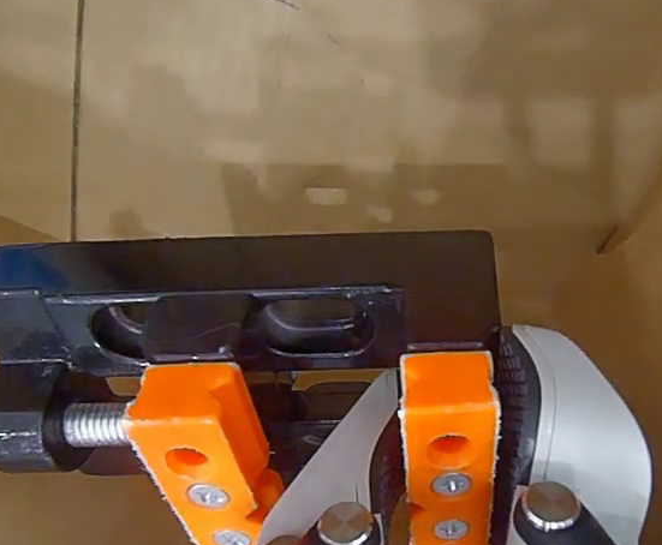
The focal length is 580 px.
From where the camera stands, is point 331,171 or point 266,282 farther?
point 331,171

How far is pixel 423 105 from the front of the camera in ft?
0.661

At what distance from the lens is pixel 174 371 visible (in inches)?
4.28

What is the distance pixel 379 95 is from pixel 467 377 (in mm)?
134

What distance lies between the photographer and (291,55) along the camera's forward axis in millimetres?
204

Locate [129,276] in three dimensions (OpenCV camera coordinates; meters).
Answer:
(-0.039, 0.002, 0.124)

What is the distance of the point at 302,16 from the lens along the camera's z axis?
197mm

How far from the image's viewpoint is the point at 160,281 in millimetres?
122

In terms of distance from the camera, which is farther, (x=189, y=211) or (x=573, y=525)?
(x=189, y=211)

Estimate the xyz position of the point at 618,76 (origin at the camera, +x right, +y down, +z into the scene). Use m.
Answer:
(0.093, -0.064, 0.181)

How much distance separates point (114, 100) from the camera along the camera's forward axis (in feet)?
0.744

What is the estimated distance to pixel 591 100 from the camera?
0.187 m

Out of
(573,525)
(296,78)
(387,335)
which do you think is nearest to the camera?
(573,525)

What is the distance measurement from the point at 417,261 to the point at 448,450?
1.55 inches

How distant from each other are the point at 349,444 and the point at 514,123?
0.458 ft

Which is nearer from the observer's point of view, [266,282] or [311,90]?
[266,282]

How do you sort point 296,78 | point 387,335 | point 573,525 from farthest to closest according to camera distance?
point 296,78
point 387,335
point 573,525

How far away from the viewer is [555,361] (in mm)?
97

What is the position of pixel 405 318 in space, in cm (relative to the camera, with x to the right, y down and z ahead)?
(1.4, 1.0, 10.7)

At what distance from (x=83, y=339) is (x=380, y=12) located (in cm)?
13.2

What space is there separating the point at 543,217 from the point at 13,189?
0.691 ft

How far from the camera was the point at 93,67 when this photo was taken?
0.727 ft
